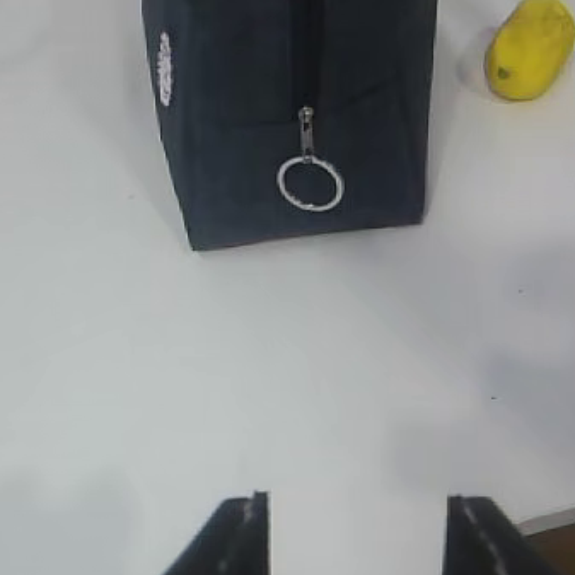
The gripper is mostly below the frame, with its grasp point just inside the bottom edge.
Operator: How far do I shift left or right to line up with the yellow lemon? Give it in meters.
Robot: right 0.102
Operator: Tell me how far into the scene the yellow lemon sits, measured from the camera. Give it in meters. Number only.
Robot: 0.468
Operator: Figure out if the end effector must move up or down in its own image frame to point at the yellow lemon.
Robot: up
